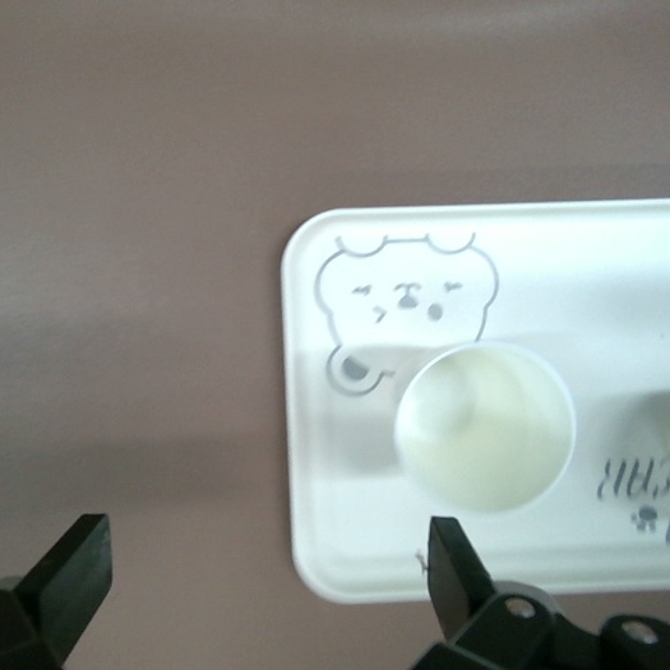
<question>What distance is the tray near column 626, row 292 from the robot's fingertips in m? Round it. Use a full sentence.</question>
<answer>The distance from the fingertips to the tray is 0.26 meters.</answer>
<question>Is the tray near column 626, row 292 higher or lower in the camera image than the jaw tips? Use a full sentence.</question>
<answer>In the camera image, the tray near column 626, row 292 appears higher than the jaw tips.</answer>
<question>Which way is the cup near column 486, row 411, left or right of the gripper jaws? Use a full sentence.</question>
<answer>To center on the cup near column 486, row 411, the arm must translate right.</answer>
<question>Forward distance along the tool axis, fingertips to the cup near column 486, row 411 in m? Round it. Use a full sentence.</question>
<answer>In the pointing direction, the distance still to close between the jaws and the cup near column 486, row 411 is 0.15 meters.</answer>
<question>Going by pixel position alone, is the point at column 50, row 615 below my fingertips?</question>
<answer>Yes.</answer>
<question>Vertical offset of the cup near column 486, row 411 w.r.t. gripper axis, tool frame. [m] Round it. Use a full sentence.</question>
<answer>Measured in the wrist cam image, the cup near column 486, row 411's vertical distance from the end effector's aim line is 0.01 meters up.</answer>
